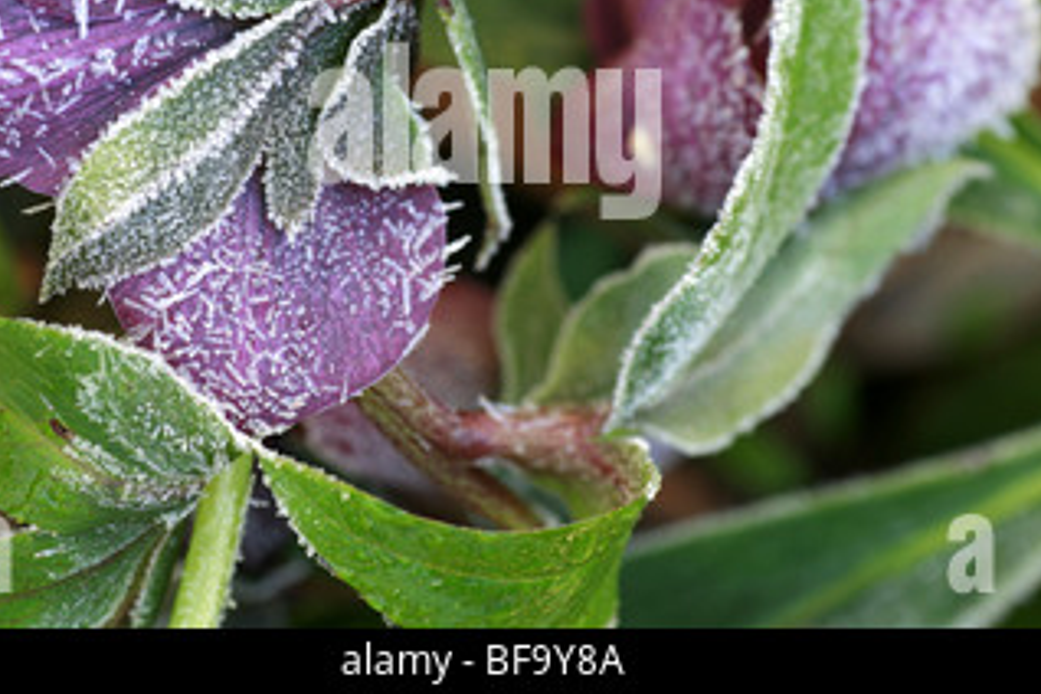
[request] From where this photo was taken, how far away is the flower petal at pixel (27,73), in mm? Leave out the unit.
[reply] 229
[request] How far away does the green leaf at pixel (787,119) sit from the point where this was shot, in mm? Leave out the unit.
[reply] 253
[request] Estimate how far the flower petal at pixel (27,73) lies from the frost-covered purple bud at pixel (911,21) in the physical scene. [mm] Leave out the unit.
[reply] 91
